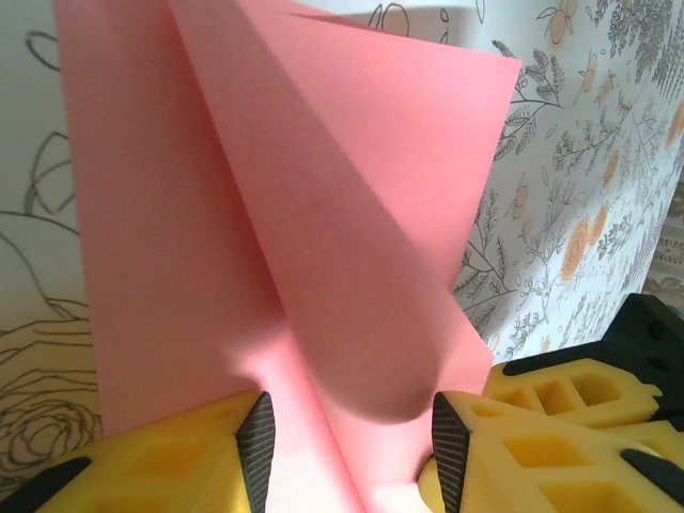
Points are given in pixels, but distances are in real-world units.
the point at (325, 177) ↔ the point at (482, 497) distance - 6.1 cm
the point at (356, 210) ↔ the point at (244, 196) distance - 2.5 cm
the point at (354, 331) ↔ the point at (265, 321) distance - 1.9 cm
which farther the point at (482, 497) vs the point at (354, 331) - The point at (354, 331)
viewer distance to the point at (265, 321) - 8.8 cm
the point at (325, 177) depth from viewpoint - 8.1 cm
